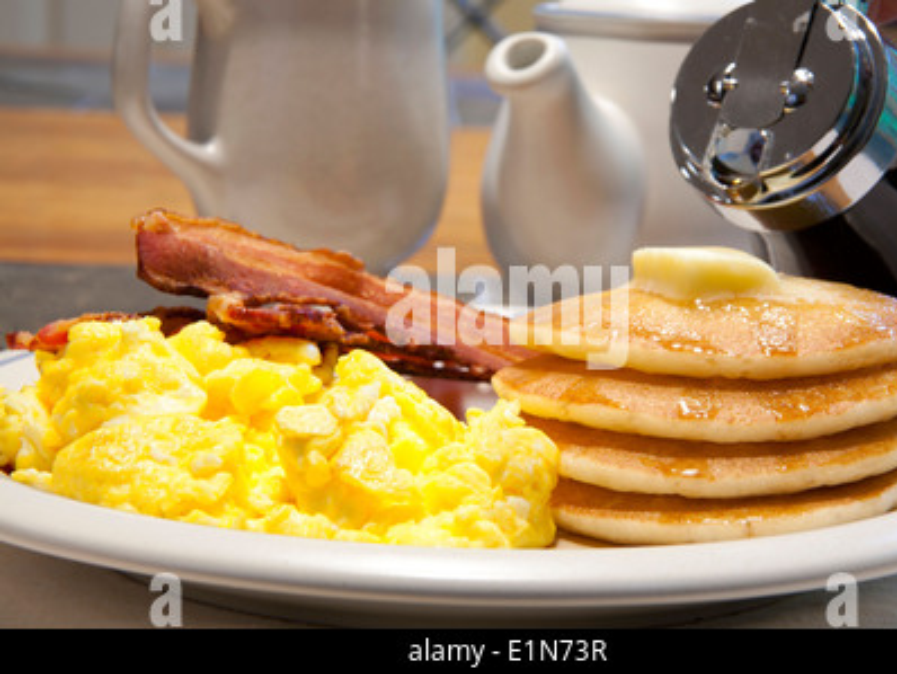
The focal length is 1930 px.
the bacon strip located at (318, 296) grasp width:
1.0 inches
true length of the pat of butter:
1.5 inches
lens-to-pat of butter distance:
19.8 inches
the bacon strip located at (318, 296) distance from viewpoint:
21.3 inches
